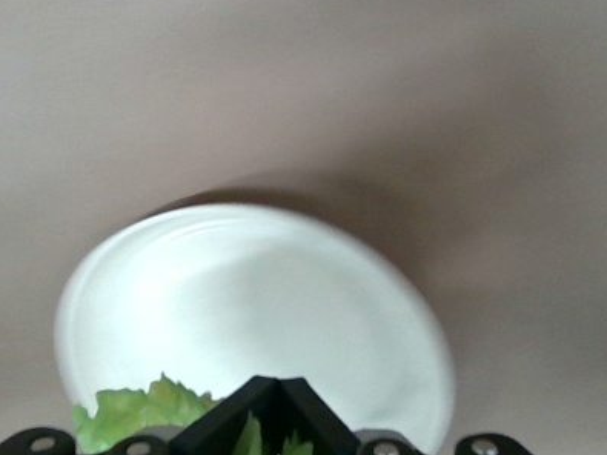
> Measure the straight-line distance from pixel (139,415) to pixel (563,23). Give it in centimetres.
approx. 20.4 centimetres
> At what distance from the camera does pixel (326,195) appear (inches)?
approx. 11.0 inches
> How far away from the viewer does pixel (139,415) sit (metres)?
approx. 0.154 metres
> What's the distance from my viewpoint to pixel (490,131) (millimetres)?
approx. 250 millimetres
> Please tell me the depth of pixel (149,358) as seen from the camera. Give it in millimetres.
approx. 338 millimetres
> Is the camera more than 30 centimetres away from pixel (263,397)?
no
